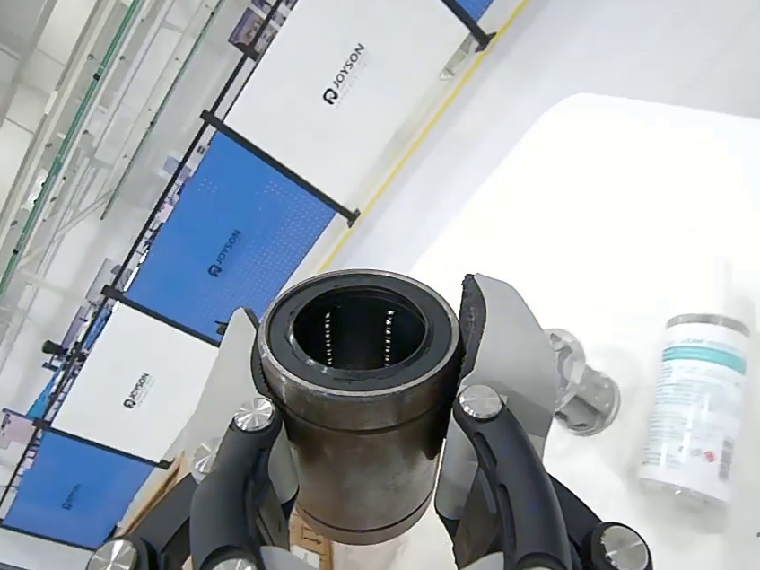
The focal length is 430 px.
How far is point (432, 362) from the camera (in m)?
0.096
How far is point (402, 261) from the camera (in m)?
2.205
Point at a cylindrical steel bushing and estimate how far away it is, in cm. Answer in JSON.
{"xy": [359, 397], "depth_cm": 8.9}
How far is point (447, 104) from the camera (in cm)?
282.5
